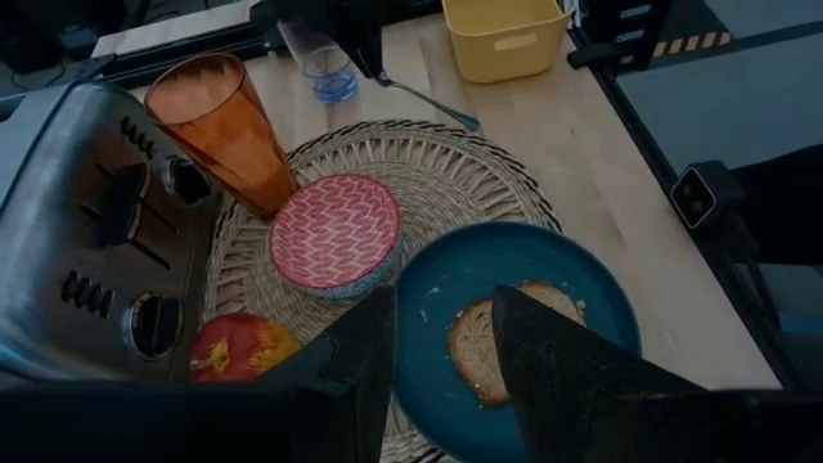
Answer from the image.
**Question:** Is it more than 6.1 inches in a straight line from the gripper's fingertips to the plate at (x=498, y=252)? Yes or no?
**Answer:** yes

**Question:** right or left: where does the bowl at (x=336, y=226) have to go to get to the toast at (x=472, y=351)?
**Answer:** right

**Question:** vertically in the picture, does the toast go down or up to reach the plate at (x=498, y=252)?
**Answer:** up

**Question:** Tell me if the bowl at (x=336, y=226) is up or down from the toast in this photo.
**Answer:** up

